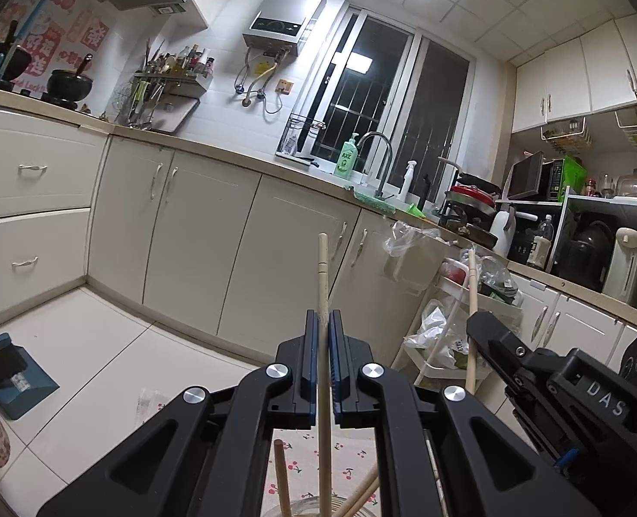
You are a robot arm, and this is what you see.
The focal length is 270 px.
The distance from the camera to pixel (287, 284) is 38.2 inches.
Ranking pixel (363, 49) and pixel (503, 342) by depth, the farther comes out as pixel (363, 49).
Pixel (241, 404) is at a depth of 2.5 inches.
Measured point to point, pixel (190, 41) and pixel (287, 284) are 66.3 inches apart.
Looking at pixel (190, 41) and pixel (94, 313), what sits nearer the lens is pixel (94, 313).
